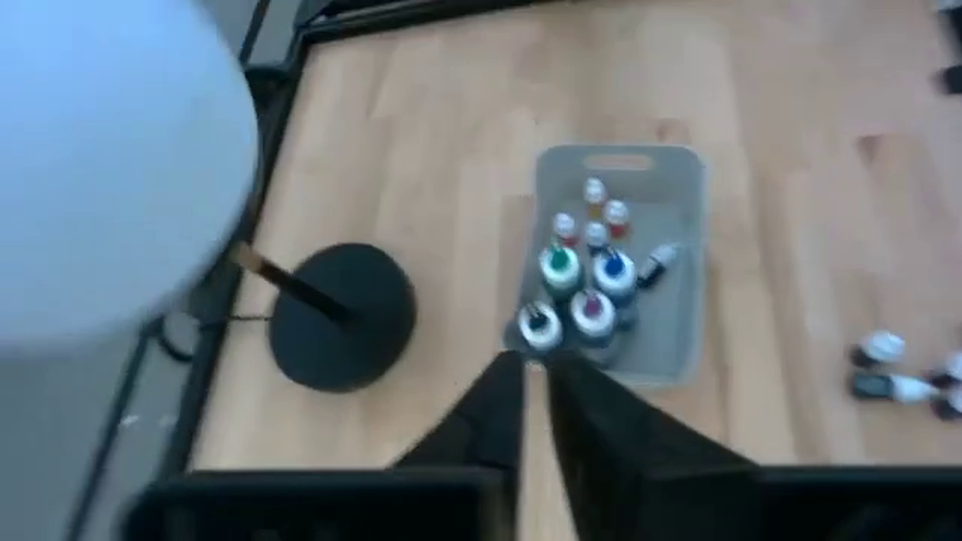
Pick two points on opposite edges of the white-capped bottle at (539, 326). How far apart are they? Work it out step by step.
True span ≈ 2.8 cm
Opposite edges: (521, 336), (558, 318)
Span in pixels = sqrt((558 - 521)^2 + (336 - 318)^2) = 41 px
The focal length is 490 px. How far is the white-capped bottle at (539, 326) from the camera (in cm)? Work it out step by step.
Depth = focal length * true span / span in pixels = 490 * 2.8 / 41 = 33.5 cm
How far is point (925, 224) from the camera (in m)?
0.392
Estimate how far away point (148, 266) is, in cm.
21.4
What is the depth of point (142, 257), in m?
0.210
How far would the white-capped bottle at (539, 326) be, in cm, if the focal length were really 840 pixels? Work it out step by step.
Depth = focal length * true span / span in pixels = 840 * 2.8 / 41 = 57.4 cm
